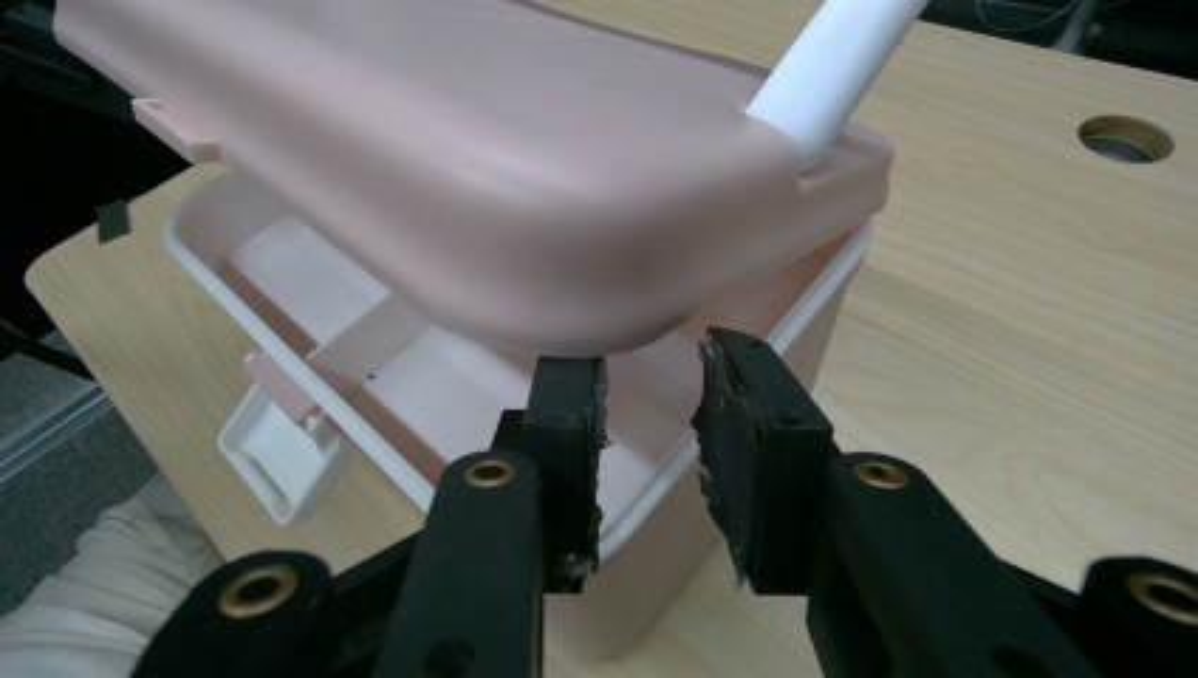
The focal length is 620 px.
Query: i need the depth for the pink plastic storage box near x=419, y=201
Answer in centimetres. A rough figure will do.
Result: 11 centimeters.
